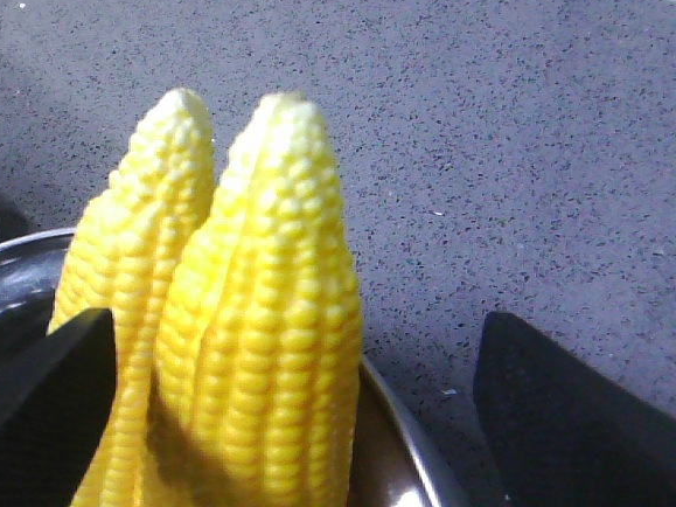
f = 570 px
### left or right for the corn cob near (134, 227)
Left

